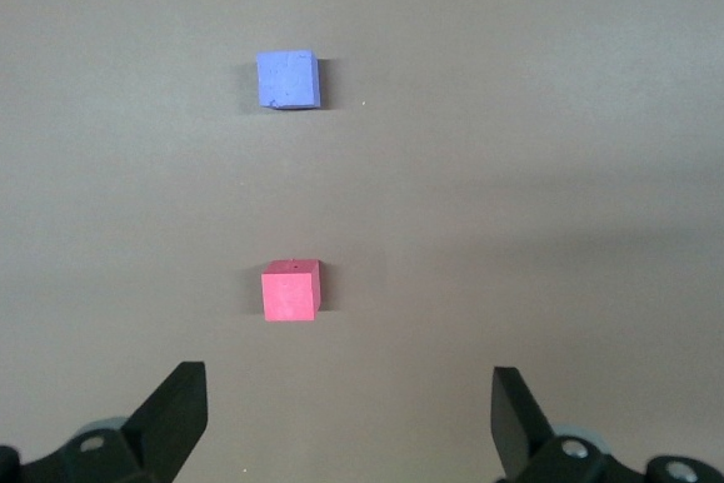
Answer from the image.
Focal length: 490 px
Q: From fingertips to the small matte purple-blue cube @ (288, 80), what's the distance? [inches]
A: Around 17.0 inches.
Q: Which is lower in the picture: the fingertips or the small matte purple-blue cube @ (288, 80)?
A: The fingertips.
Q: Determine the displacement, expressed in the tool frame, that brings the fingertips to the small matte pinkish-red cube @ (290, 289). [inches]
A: Left 3.8 inches / down 2.6 inches / forward 16.0 inches.
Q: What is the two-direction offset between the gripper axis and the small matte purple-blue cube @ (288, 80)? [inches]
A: Left 3.6 inches / up 6.8 inches.
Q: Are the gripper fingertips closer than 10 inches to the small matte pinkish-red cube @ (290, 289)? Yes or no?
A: No.
